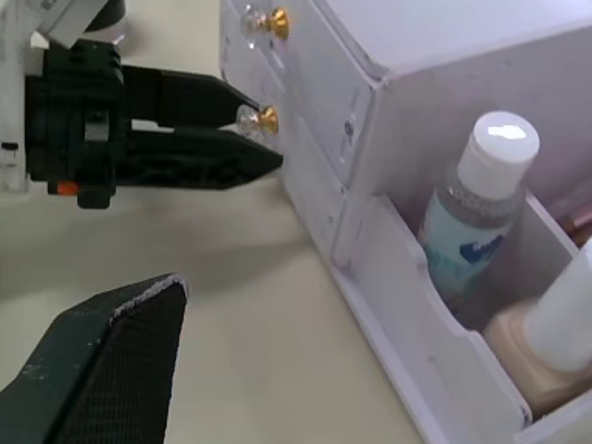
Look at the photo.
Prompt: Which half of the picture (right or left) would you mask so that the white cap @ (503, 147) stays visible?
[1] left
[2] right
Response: 1

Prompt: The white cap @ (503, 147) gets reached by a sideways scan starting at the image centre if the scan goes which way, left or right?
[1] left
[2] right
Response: 2

